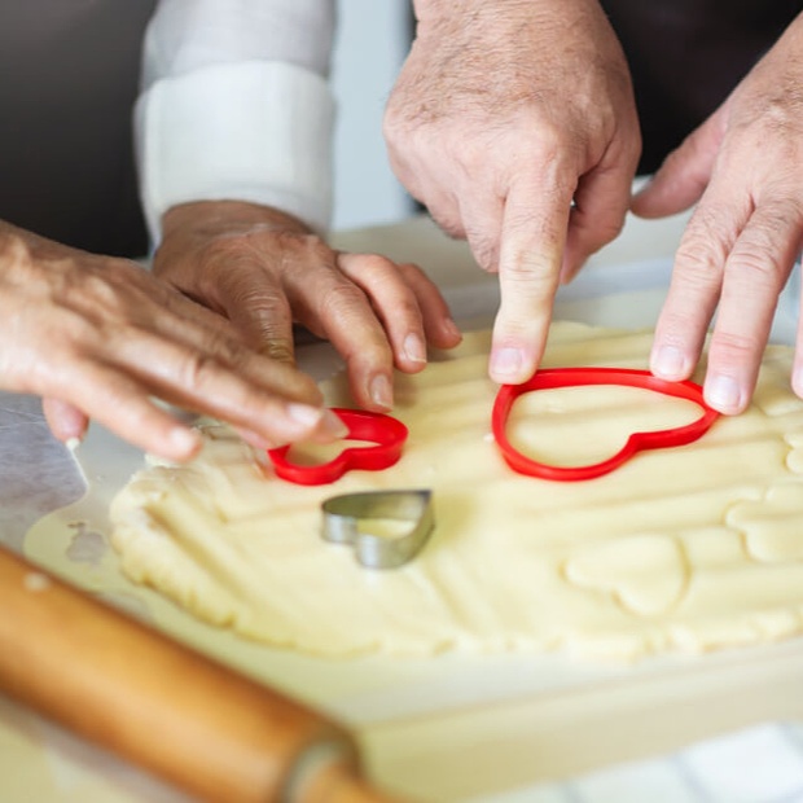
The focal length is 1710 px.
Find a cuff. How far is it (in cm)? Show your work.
Location: (236, 141)
Edges: (137, 144), (332, 136)
Size in the image = sqrt((332 - 137)^2 + (144 - 136)^2) = 195 px
Physical size: about 8.5 cm
Distance = focal length * physical size / size in the image = 1710 * 8.5 / 195 = 74.5 cm
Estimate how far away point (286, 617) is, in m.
0.502
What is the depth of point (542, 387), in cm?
61.0
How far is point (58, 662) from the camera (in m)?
0.455
